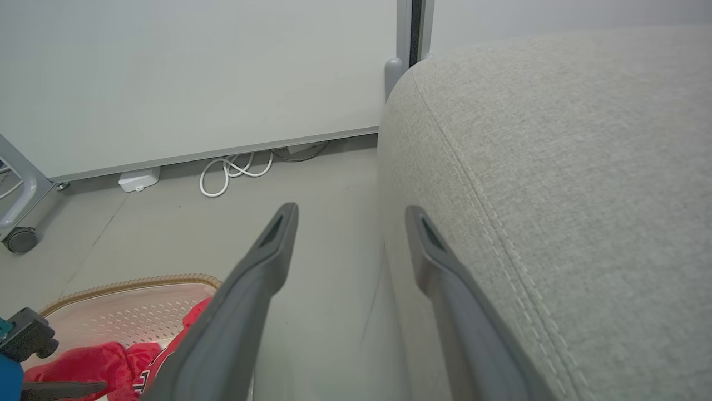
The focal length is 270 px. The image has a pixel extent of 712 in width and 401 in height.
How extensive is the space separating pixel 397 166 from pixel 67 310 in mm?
463

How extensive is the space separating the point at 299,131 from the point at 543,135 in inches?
23.10

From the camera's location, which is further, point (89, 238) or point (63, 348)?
point (89, 238)

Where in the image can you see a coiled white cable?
[233,169]

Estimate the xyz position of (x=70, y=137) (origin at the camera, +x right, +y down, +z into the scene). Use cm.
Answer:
(-66.8, -14.6, 60.8)

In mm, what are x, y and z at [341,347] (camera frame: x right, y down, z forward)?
(-18, 229, 415)

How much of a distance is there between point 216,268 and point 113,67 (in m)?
0.453

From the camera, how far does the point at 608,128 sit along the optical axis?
0.502 ft

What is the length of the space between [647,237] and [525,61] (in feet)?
0.622

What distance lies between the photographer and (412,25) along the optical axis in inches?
21.60

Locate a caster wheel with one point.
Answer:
(19, 239)

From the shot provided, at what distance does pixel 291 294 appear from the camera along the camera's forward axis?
0.482 m

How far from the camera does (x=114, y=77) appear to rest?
20.93 inches

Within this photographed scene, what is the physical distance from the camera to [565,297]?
11.0 cm

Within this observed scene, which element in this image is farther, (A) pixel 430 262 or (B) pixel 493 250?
(B) pixel 493 250

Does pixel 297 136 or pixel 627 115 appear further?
pixel 297 136

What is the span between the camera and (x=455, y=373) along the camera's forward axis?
6.1cm

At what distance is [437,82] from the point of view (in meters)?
0.262

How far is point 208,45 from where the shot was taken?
1.698 feet

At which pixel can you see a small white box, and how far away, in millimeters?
(139, 179), 717 millimeters
